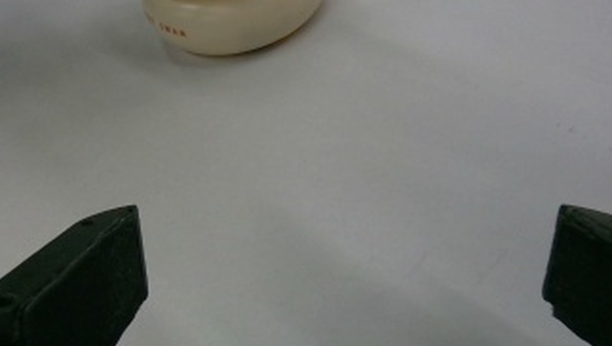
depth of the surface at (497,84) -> 0.179 m.
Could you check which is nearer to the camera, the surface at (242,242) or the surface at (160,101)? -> The surface at (242,242).
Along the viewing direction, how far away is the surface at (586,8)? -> 0.202 m.
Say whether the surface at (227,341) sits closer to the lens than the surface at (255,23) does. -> Yes.
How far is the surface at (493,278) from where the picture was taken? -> 0.128 m.
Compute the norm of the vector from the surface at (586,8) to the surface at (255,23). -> 0.160 m.
